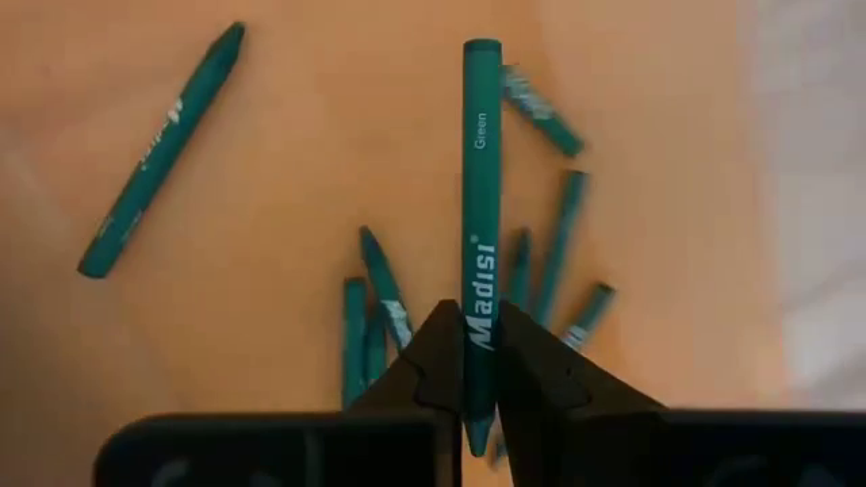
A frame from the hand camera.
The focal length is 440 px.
Prompt: Dragging the teal crayon located at [209, 76] to the right in the image: toward the centre or away from the centre?
Response: Toward the centre

Prompt: If a detector's box for the teal crayon located at [209, 76] landed squarely on the dark green crayon located at [482, 49], is the box displaced to the right or left of where it belongs?
Response: Right

